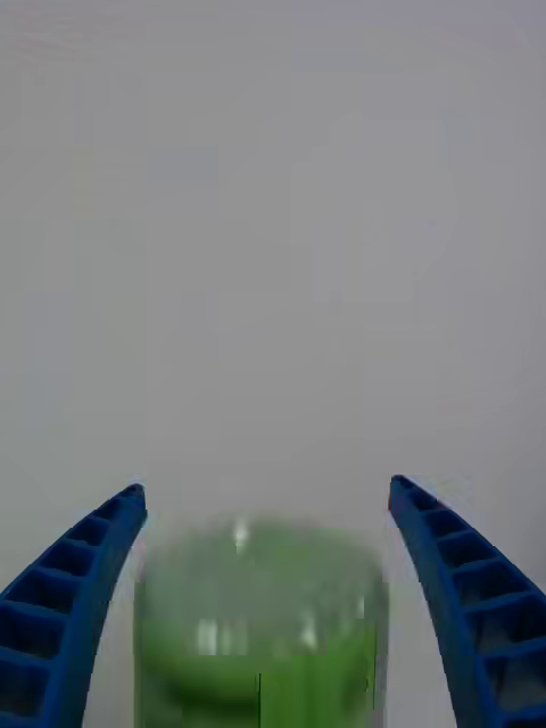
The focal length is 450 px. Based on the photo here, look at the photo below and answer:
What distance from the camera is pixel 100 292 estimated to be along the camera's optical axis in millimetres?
180

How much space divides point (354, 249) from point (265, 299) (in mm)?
47

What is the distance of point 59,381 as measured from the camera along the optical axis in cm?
17.5

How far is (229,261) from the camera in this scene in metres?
0.198

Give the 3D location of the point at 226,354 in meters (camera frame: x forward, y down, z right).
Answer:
(0.205, -0.005, -0.020)

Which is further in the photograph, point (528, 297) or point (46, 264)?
point (528, 297)

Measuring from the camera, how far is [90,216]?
0.175 metres

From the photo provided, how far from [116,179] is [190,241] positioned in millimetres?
38

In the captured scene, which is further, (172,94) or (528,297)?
(528,297)

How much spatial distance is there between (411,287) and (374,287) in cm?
1.8

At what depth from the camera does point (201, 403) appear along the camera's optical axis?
0.674 ft

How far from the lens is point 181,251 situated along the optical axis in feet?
0.633

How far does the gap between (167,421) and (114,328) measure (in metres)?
0.048

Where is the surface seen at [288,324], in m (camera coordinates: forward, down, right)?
(0.205, -0.019, 0.008)

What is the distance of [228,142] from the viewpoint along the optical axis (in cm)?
18.9

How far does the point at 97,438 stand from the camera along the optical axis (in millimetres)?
185

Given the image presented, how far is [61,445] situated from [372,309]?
147 millimetres

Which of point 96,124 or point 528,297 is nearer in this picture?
point 96,124

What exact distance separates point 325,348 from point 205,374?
0.057m

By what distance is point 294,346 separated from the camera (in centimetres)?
20.6

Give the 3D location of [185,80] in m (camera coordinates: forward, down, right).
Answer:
(0.182, -0.118, -0.035)
